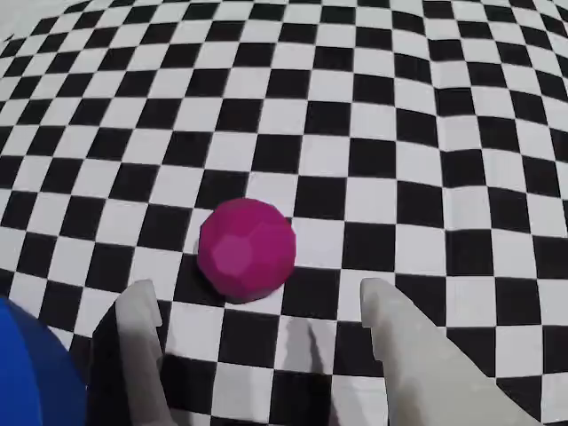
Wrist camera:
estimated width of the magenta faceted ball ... 1.3 inches
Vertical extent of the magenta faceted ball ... 1.3 inches
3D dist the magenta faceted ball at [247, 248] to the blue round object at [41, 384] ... 3.2 inches
